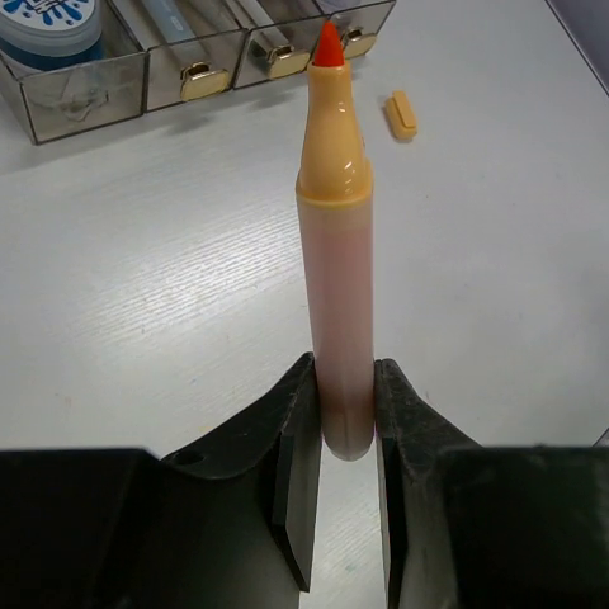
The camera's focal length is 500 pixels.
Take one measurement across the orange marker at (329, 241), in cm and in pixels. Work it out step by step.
Real size ≈ 1.3 cm
Edge pixels: (302, 241), (372, 241)
Size in pixels = 372 - 302 = 70 px
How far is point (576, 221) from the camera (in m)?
0.56
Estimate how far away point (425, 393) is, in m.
0.40
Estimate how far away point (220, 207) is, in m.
0.37
